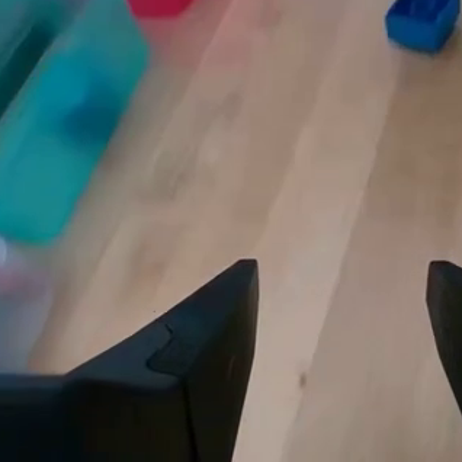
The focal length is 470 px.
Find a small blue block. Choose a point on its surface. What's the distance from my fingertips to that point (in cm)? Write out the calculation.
Where the fingertips would meet: pixel (342, 288), depth ≈ 11.0 cm
Small blue block: pixel (422, 15), depth ≈ 26.6 cm
Forward = object depth − fingertip depth = 26.6 − 11.0 = 15.6 cm
Right of the fingertips ≈ 6.0 cm
Down from the fingertips ≈ -12.8 cm
Straight-line distance = √(forward² + right² + down²) = √(15.6² + 6.0² + (-12.8)²) = 21.1 cm
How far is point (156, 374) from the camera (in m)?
0.059
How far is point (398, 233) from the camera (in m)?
0.229
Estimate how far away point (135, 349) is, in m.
0.066
